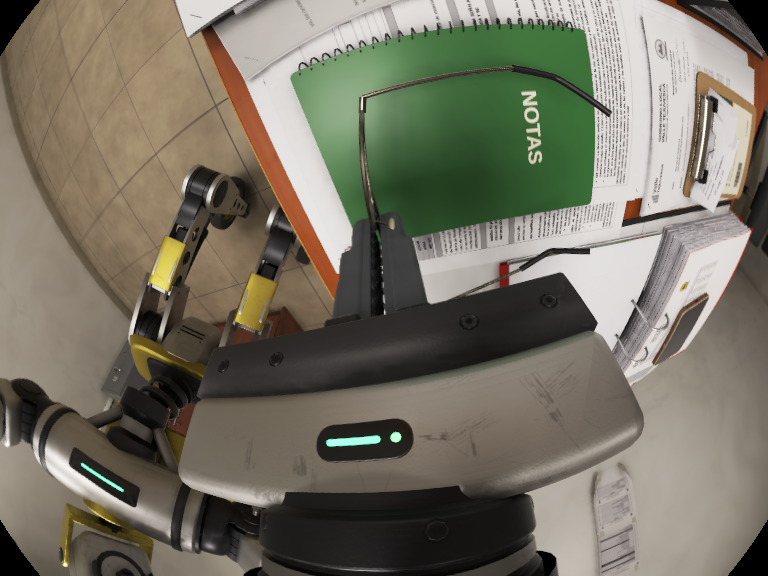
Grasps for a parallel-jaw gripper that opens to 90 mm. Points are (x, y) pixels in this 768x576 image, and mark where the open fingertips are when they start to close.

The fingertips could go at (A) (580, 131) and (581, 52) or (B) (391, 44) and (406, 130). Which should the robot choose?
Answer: B

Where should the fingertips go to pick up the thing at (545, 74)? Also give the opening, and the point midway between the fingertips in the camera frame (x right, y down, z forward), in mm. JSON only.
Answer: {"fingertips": [[472, 49], [476, 93]], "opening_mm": 27, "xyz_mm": [49, -118, 109]}

